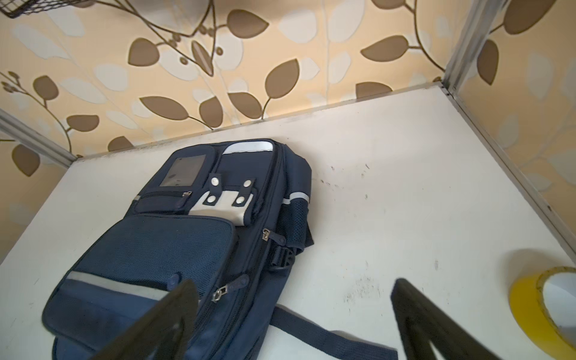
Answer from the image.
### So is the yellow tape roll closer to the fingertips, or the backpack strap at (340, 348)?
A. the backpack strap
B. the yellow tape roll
A

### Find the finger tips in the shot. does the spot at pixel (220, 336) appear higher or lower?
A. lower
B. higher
A

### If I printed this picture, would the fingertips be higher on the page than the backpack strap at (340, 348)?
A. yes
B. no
A

